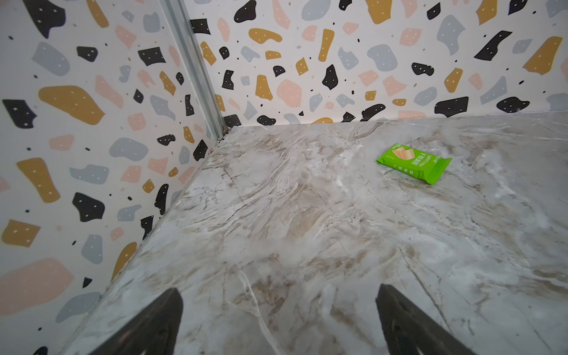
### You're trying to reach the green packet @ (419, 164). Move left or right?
My answer: right.

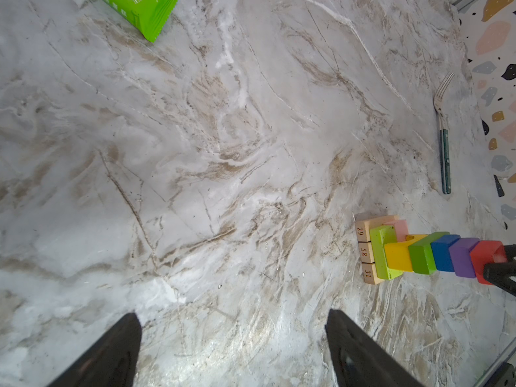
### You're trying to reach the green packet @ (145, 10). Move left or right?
My answer: left.

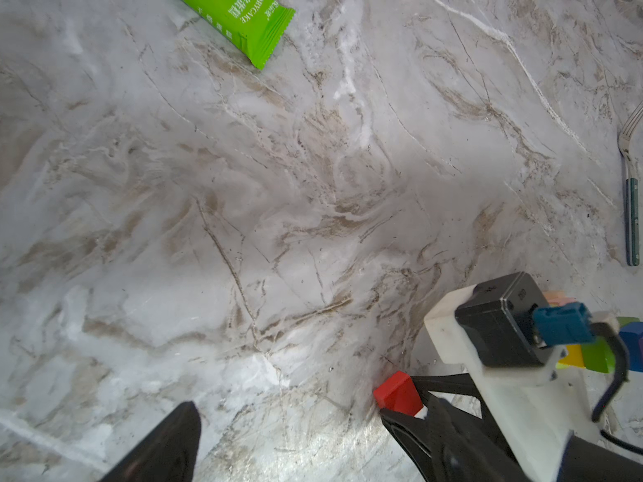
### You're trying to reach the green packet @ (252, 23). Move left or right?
My answer: left.

